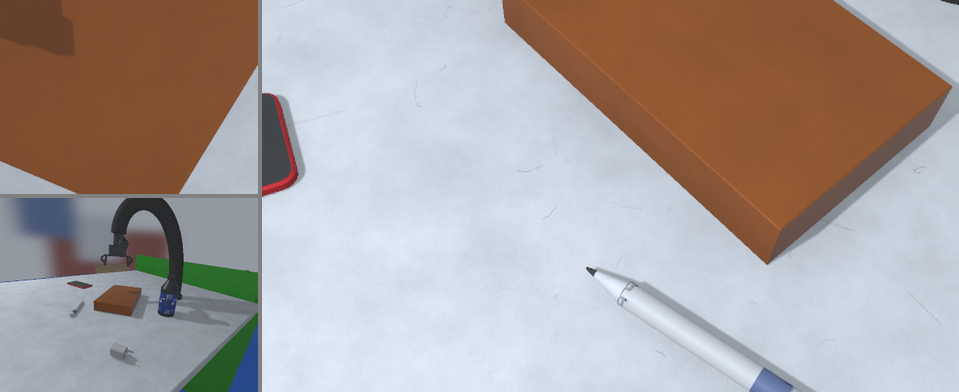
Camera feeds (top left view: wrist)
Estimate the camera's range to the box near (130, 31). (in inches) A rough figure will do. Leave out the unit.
8

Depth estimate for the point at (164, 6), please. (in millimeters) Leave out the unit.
198

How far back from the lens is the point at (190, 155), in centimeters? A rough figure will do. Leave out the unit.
22

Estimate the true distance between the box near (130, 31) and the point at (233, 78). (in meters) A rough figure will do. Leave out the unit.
0.07

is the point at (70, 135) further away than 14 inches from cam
no

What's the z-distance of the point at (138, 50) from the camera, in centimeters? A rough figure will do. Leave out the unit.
20

